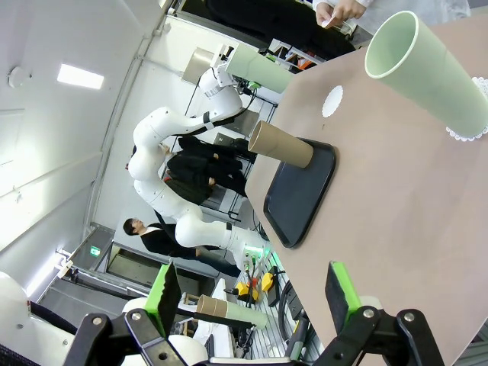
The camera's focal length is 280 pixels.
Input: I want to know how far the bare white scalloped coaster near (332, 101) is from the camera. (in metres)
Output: 0.692 metres
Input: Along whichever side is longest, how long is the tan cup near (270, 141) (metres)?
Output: 0.170 metres
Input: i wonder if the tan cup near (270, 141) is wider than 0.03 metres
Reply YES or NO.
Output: YES
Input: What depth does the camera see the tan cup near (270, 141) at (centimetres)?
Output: 65.5 centimetres
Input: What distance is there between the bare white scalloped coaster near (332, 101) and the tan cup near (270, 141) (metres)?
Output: 0.216 metres
